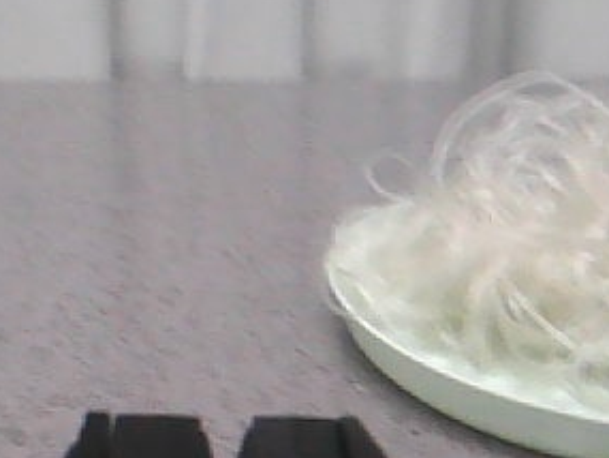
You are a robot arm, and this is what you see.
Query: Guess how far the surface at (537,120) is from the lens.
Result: 360 mm
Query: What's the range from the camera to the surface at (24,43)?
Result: 691 mm
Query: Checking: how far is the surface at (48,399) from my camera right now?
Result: 311 mm
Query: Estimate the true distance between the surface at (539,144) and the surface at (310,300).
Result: 98 mm
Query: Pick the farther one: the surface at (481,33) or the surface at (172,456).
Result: The surface at (481,33)
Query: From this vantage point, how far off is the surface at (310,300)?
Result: 385 mm
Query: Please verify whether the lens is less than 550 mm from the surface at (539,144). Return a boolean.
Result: True
